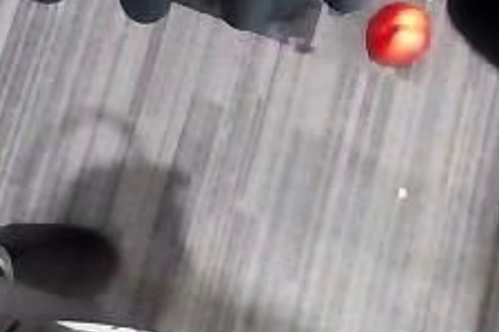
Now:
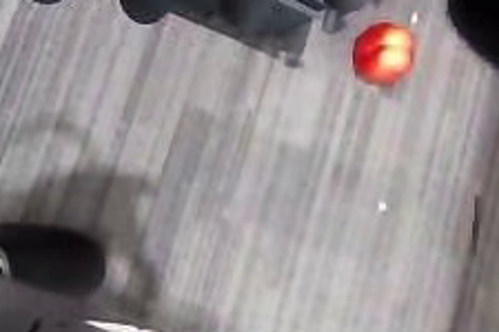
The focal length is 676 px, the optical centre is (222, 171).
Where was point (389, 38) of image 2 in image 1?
[403, 18]
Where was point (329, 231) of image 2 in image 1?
[347, 219]
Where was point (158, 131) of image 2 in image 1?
[167, 124]
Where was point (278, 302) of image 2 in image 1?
[297, 294]
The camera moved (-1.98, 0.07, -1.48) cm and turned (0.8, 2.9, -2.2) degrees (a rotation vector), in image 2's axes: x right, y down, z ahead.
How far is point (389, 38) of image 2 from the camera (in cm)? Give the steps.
Same point in image 1: (403, 18)
Lens distortion: small
With the camera's turn undone = (403, 18) rotated by (-0.8, -2.9, 2.2) degrees = (372, 36)
Disparity in x = 372 − 389 = -17 px
Pixels from centre = 372 − 222 = 150 px
Depth = (focal length × move right − pixels from centre × move ahead) ÷ disparity = (676 × (-1.98) − 150 × (-1.48)) ÷ (-17) = (-1338.48 − (-222)) ÷ (-17) = -1116.48 ÷ (-17) = 65.7 cm
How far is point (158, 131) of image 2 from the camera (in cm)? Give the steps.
Same point in image 1: (167, 124)
Lens distortion: small
With the camera's turn undone = (167, 124) rotated by (-0.8, -2.9, 2.2) degrees = (134, 131)
Disparity in x = 134 − 158 = -24 px
Pixels from centre = 134 − 222 = -88 px
Depth = (focal length × move right − pixels from centre × move ahead) ÷ disparity = (676 × (-1.98) − (-88) × (-1.48)) ÷ (-24) = (-1338.48 − 130.24) ÷ (-24) = -1468.72 ÷ (-24) = 61.2 cm
